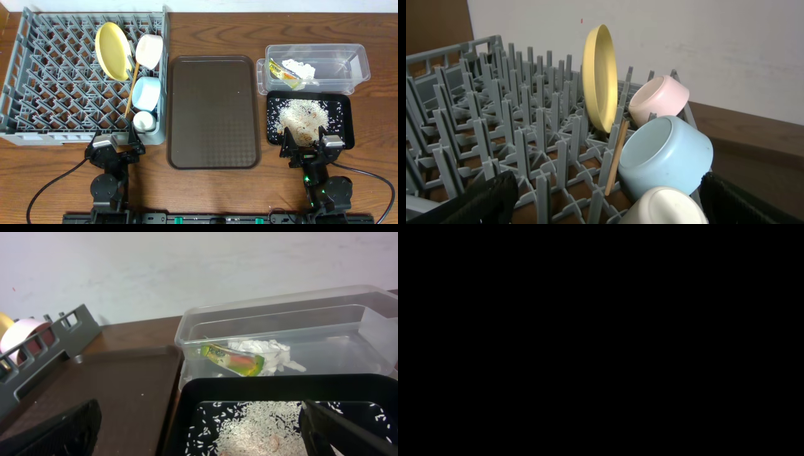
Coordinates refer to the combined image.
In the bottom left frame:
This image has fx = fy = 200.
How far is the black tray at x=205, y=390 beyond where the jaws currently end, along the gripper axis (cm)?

18.1

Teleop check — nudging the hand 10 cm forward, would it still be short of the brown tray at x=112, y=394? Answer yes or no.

yes

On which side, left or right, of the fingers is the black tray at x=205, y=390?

right

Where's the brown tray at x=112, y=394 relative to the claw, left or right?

left

